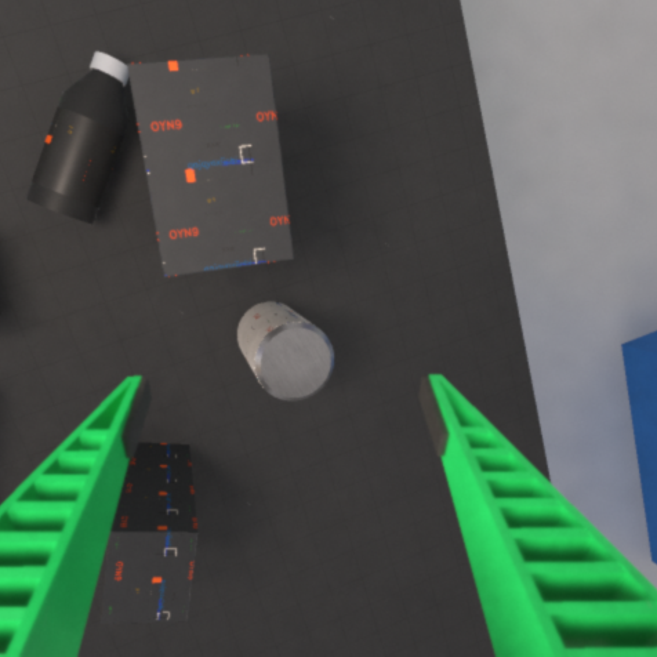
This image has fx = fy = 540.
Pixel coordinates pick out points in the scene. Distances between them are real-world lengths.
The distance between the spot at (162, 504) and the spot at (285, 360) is 15.0 cm.
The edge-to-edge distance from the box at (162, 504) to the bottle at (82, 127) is 21.4 cm.
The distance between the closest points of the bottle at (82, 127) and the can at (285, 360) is 16.1 cm.
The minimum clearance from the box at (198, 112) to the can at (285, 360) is 5.9 cm.
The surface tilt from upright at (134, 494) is 0°.
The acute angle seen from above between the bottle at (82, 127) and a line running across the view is 67°.
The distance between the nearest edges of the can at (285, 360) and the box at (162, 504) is 10.7 cm.
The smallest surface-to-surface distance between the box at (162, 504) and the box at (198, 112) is 18.8 cm.
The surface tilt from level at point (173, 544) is 0°.
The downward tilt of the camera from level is 70°.
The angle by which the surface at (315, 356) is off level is 0°.
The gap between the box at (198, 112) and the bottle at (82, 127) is 1.0 cm.
